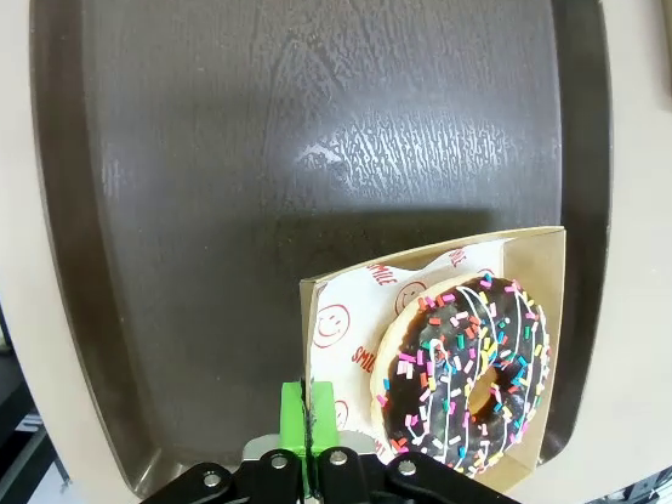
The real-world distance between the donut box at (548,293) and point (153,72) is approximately 0.22 m.
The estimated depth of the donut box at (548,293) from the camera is 0.18 m.
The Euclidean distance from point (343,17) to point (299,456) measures 0.19 m.
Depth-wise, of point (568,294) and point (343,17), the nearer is point (343,17).
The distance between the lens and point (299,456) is 0.11 m.
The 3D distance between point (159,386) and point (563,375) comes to 0.25 m.
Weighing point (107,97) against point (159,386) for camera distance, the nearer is point (107,97).
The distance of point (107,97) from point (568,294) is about 0.28 m.
